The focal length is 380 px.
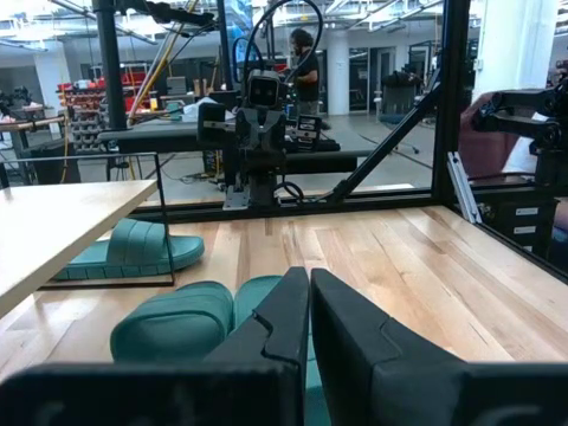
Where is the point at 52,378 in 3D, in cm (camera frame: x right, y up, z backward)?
(-2.2, -1.5, -3.5)

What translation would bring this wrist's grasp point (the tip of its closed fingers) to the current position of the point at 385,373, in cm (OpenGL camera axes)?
(0.7, -0.3, 5.5)

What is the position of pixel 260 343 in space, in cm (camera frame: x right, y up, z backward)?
(-0.4, -2.2, -6.3)

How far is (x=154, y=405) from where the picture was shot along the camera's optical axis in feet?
0.12

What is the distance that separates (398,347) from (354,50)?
11.997 feet

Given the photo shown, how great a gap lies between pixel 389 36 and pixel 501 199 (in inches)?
120.45

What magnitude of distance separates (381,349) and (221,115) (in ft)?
1.83

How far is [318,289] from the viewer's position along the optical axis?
9.0 centimetres

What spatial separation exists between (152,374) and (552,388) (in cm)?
3.7

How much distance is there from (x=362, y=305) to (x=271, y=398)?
0.156ft

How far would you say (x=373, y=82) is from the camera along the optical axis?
11.345ft

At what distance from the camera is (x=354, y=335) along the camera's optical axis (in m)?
0.07

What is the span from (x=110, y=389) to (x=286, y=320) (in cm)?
4.1

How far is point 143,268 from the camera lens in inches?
20.31

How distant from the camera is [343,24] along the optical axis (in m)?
3.31

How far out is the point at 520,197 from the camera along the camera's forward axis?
0.73m

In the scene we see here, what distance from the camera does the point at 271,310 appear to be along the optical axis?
0.08m

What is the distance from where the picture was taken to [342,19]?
3.29 meters

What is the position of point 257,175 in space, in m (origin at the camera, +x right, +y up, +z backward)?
(-0.050, 0.070, -0.718)

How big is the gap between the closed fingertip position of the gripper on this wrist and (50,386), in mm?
80
